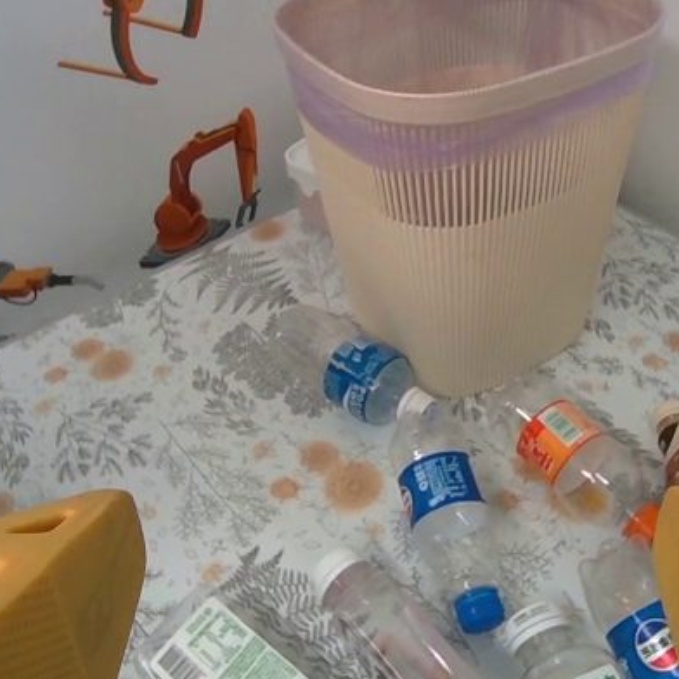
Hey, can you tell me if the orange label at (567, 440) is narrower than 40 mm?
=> No.
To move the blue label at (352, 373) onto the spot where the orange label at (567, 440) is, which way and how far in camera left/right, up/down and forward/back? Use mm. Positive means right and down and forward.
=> [159, 39, -66]
